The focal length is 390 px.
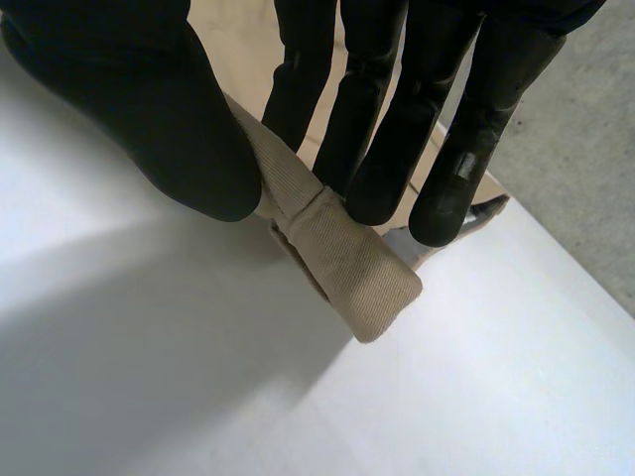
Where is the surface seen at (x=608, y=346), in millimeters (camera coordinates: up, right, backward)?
(-129, 340, -447)

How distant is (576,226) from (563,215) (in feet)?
0.08

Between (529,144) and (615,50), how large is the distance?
0.468ft

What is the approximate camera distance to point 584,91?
0.51 metres

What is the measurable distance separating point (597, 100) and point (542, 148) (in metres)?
0.08

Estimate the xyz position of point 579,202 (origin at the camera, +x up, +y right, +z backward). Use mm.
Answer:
(45, 378, -550)

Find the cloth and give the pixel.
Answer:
(342, 252)

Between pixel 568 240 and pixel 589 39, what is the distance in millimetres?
271

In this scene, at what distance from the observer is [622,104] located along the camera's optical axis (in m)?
0.50

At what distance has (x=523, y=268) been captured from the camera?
1.470 ft

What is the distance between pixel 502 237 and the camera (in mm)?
471

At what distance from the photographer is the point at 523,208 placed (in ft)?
1.92

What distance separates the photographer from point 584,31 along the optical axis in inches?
19.54

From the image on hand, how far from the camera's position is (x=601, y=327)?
0.47m

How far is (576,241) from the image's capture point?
565 mm
